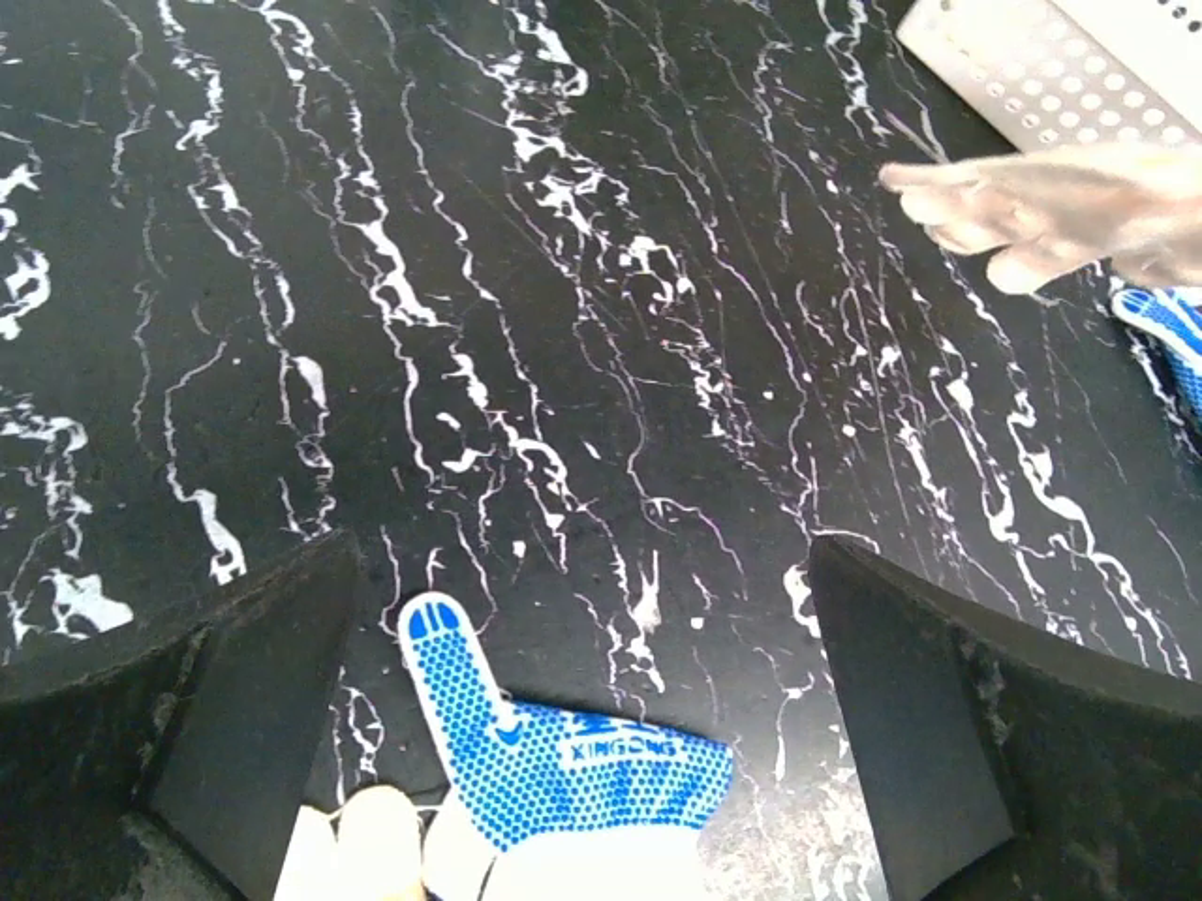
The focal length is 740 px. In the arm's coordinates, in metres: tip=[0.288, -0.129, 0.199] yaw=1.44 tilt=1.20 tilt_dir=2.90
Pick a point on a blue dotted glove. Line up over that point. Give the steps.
Blue dotted glove: at (532, 768)
Going straight down, the gripper lands at: (475, 627)
Offset right in the image: about 0.025 m
Offset up in the image: about -0.057 m
Image right, in the arm's axes = (cos(yaw), sin(yaw)) = (cos(1.44), sin(1.44)) = (0.130, 0.991)
Image up, in the arm's axes = (-sin(yaw), cos(yaw)) = (-0.991, 0.130)
Move = offset right * image right + offset up * image up = 0.025 * (0.130, 0.991) + (-0.057) * (-0.991, 0.130) = (0.060, 0.017) m
Target = tip + move = (0.288, -0.129) + (0.060, 0.017) = (0.348, -0.112) m
Distance to move = sqrt(0.060^2 + 0.017^2) = 0.062 m
Already lined up (within 0.02 m)? 0.062 >= 0.02, so no
